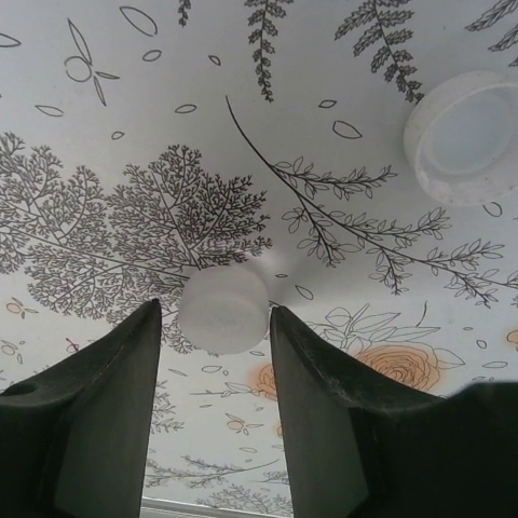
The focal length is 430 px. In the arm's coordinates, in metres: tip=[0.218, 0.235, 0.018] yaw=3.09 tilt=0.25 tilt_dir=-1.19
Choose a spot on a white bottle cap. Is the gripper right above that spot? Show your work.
White bottle cap: at (223, 307)
Where the gripper would land: (215, 311)
Offset right in the image ≈ 0.004 m
Offset up in the image ≈ 0.008 m
Image right, in the arm's axes = (cos(yaw), sin(yaw)) = (cos(3.09), sin(3.09)) = (-0.999, 0.052)
Image up, in the arm's axes = (-sin(yaw), cos(yaw)) = (-0.052, -0.999)
Move = offset right × image right + offset up × image up = 0.004 × (-0.999, 0.052) + 0.008 × (-0.052, -0.999) = (-0.004, -0.008) m
Target = tip + move = (0.218, 0.235) + (-0.004, -0.008) = (0.214, 0.227) m
Distance to move = √((-0.004)² + (-0.008)²) = 0.009 m
Lined up (within 0.02 m)? 0.009 < 0.02, so yes
